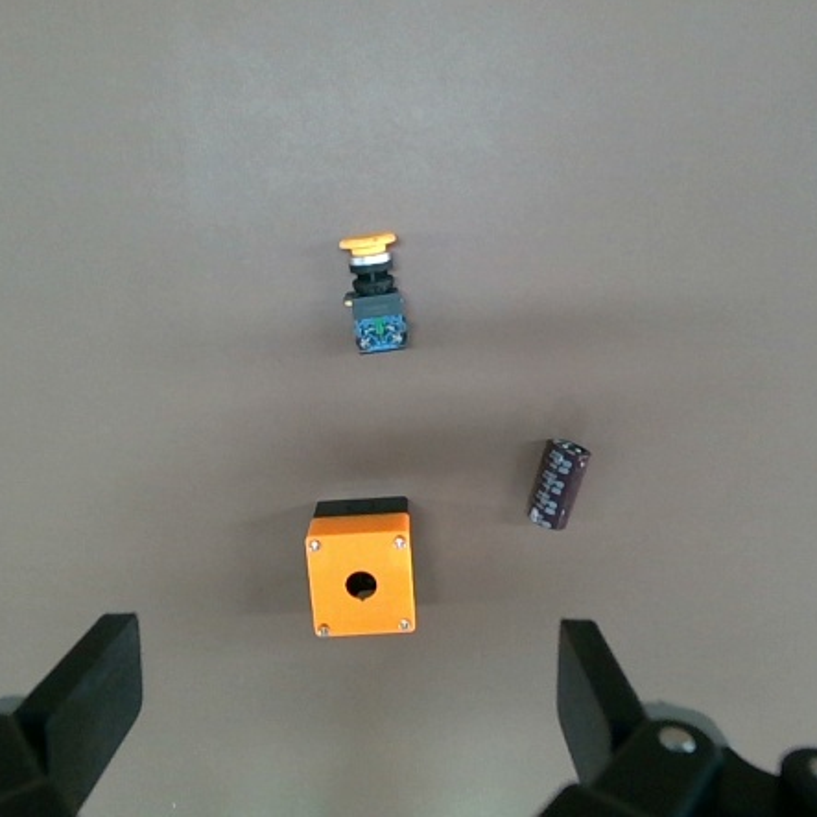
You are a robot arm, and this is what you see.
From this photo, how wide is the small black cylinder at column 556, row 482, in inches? Just about 1.2 inches.
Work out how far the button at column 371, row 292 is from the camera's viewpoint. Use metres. About 0.489 metres.
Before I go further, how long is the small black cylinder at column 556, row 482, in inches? Approximately 2.6 inches.
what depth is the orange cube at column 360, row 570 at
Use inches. It's about 19.5 inches away.
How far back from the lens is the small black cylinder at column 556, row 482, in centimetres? I'd say 51.9 centimetres.
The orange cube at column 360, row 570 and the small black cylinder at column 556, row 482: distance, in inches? Looks like 6.1 inches.
